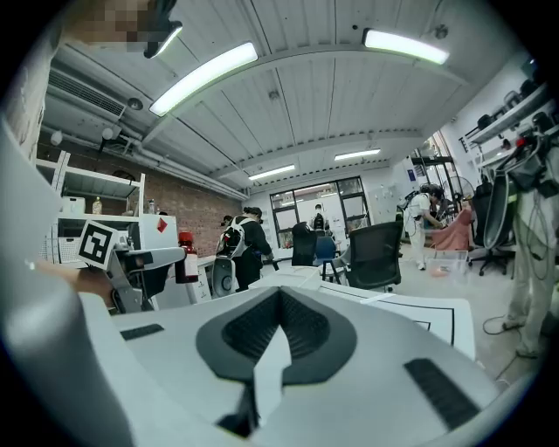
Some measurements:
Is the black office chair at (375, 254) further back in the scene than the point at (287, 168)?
no
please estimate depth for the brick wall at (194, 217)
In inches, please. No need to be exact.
The camera is 105 inches from the brick wall at (194, 217).
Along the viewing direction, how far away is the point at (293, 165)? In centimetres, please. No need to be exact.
The point at (293, 165) sits about 288 centimetres away.
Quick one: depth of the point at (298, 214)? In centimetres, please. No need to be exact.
Somewhere near 451 centimetres.
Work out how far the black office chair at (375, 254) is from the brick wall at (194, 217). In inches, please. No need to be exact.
That's roughly 128 inches.
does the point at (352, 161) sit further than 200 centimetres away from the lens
yes
